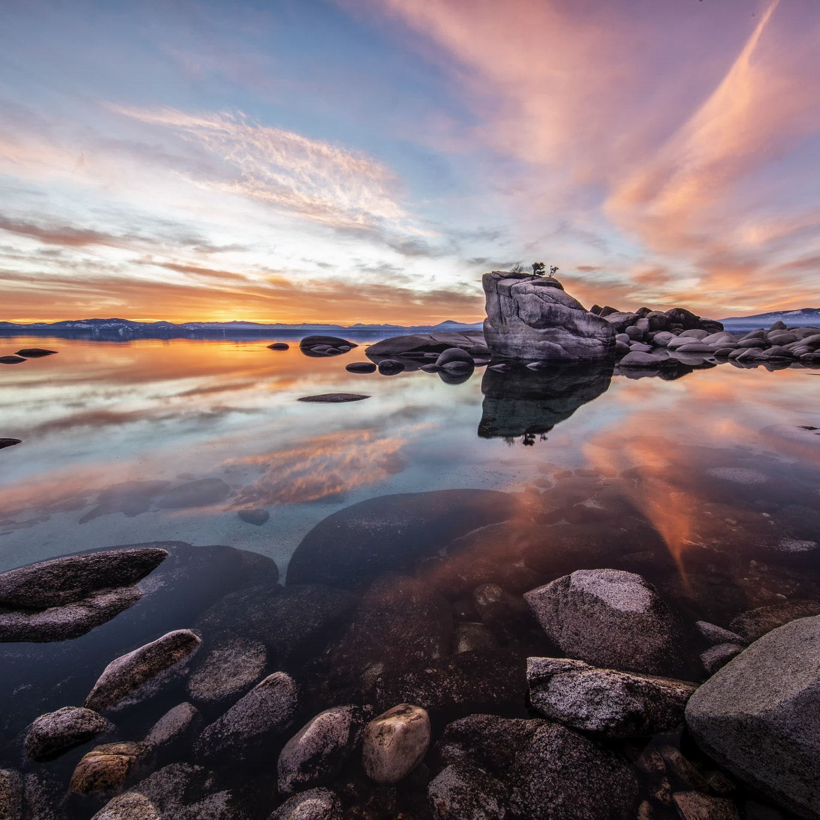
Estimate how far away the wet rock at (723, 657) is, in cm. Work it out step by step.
Opposite edges: (706, 672), (742, 644)
True size: about 34.1 cm
Apparent size = sqrt((742 - 706)^2 + (672 - 644)^2) = 46 px
Focal length: about 390 px
Depth = focal length * true size / apparent size = 390 * 34.1 / 46 = 289.1 cm
